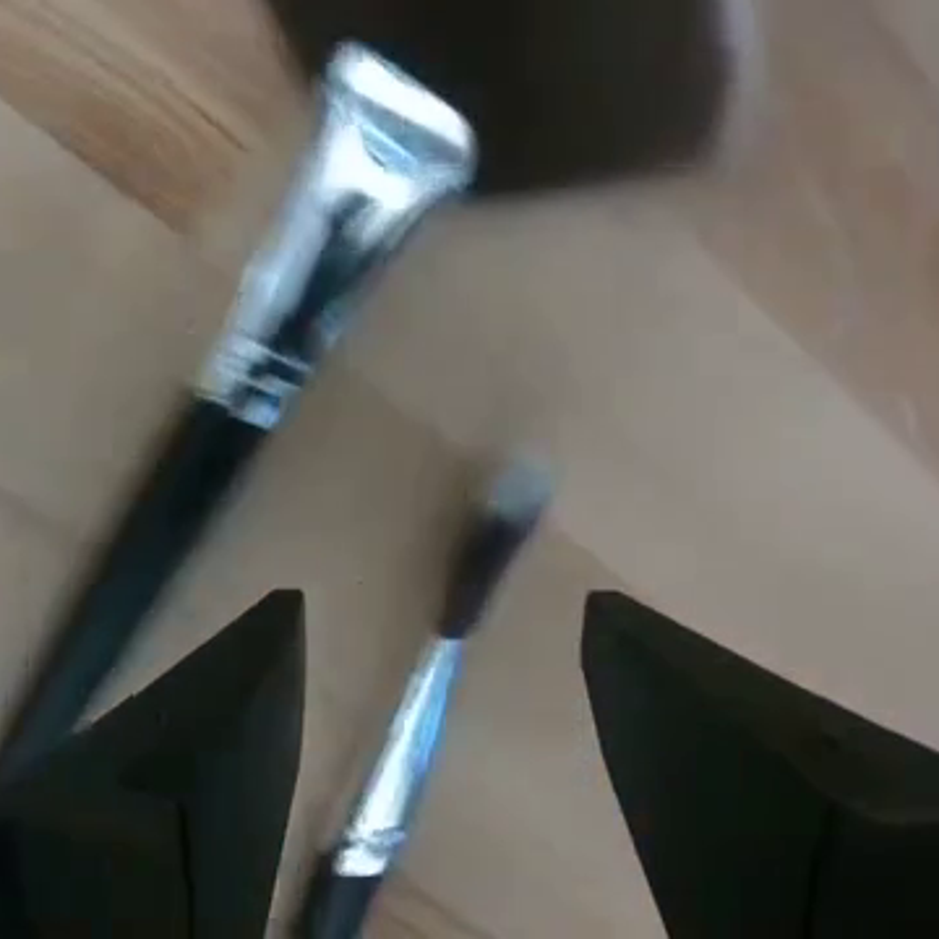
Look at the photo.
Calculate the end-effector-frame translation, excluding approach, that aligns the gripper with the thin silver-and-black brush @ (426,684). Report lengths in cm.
left by 0.0 cm, down by 2.6 cm
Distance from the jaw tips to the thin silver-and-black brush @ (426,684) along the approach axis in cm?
approximately 2.3 cm
